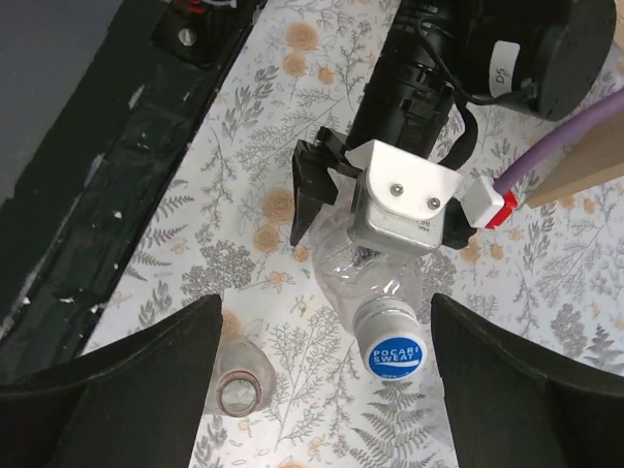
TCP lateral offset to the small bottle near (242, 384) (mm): left by 56
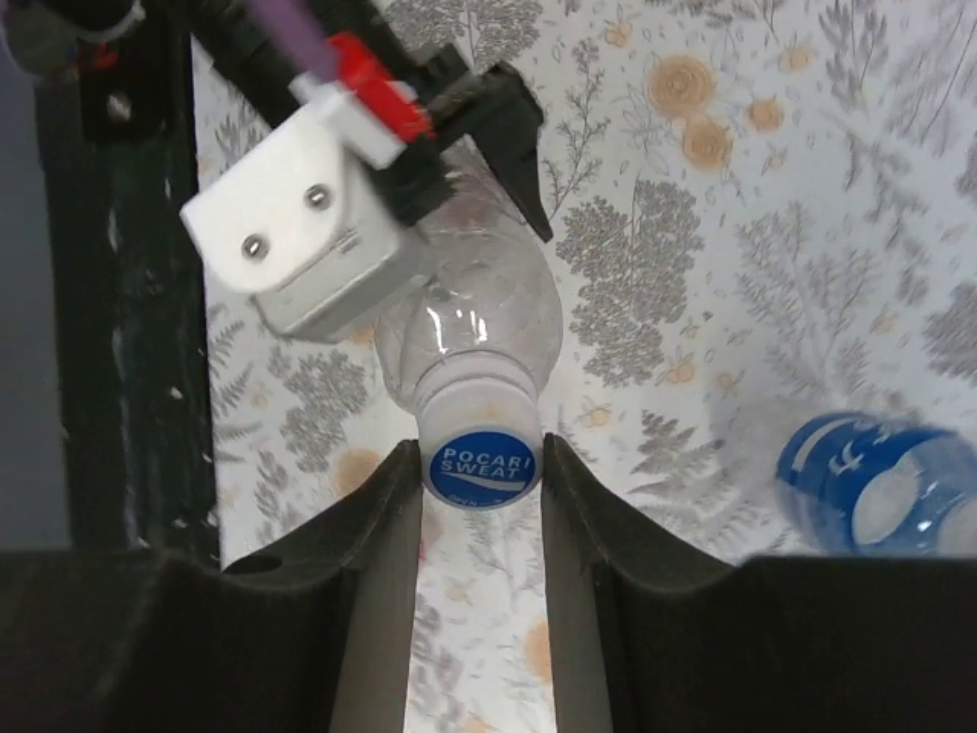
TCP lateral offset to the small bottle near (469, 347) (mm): left by 4
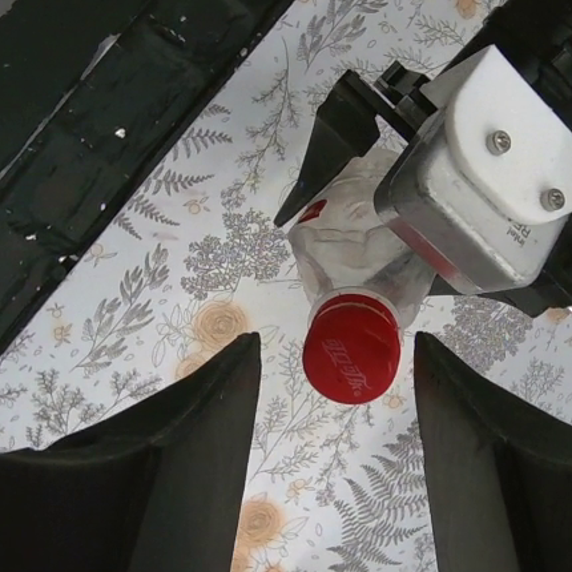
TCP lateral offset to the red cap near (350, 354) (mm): right by 4
